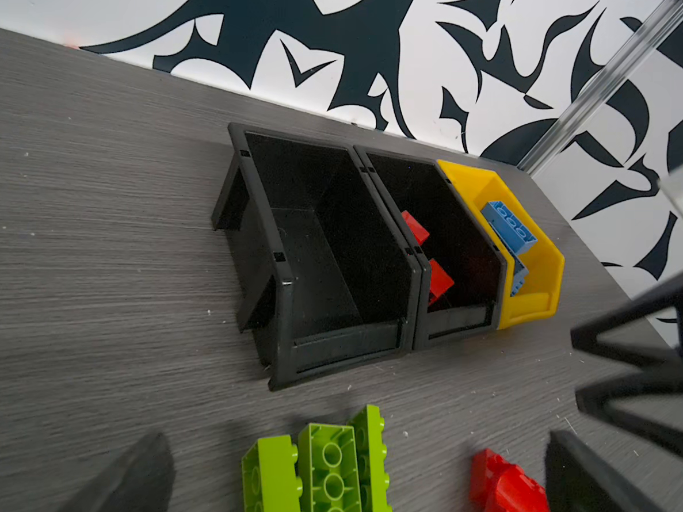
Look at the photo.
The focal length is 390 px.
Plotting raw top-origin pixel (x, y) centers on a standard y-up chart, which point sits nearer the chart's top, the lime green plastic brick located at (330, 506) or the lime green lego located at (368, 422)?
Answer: the lime green plastic brick
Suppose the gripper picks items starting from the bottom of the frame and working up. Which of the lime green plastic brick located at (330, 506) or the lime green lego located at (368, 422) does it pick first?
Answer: the lime green plastic brick
